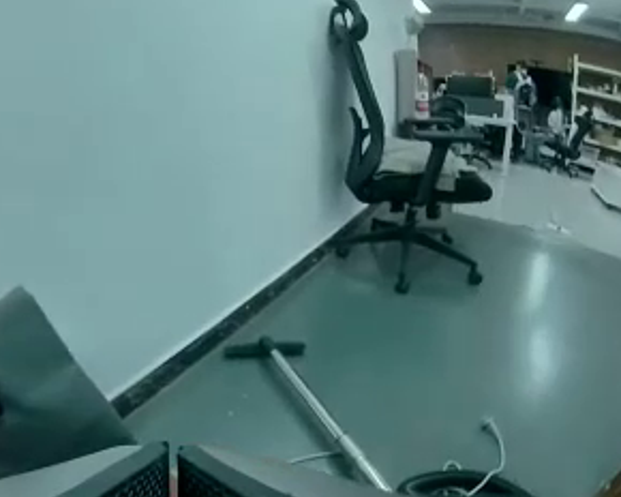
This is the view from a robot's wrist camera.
From the spot at pixel (399, 384), how far is the spot at pixel (298, 290)? Answer in metres. Use a full sentence.
The segment joining the spot at pixel (399, 384) and the spot at pixel (298, 290) has a length of 0.586 meters.

Would you say the spot at pixel (298, 290) lies more than 1.9 meters from where the camera is? (yes/no)
no

Would you say the spot at pixel (281, 418) or the spot at pixel (65, 307) is farther from the camera? Use a full sentence.
Checking the spot at pixel (281, 418) against the spot at pixel (65, 307), the farther from the camera turns out to be the spot at pixel (281, 418).

What is the Euclidean distance between the spot at pixel (281, 418) and the spot at pixel (65, 307)? Answer in metres. Use a full sentence.
In the real scene, the spot at pixel (281, 418) and the spot at pixel (65, 307) are separated by 0.626 meters, point to point.

Depth reading at the spot at pixel (228, 7)? Answer in metres. Use a full sentence.
In camera coordinates, the spot at pixel (228, 7) has a depth of 0.808 meters.

How much distance lies between the spot at pixel (446, 401) and the spot at pixel (228, 7), point to point? Answer in metres. Use a full sentence.
Going straight from the spot at pixel (446, 401) to the spot at pixel (228, 7) covers 1.272 meters.

What is the depth value of the spot at pixel (399, 384)? Answer in metres. Use a full sentence.
From where the picture was taken, the spot at pixel (399, 384) is about 0.987 meters away.

what is distance of the spot at pixel (446, 401) to the camera
Answer in metres. Use a full sentence.
The camera depth at the spot at pixel (446, 401) is 0.940 meters.

